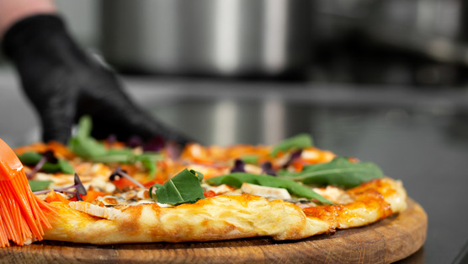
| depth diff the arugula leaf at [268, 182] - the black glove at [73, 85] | -26.8 centimeters |
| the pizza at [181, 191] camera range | 52.2 centimeters |
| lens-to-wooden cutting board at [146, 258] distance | 47.8 centimeters |
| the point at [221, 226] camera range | 49.9 centimeters |
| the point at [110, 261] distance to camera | 47.7 centimeters |
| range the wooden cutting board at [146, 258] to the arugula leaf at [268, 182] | 11.8 centimeters |
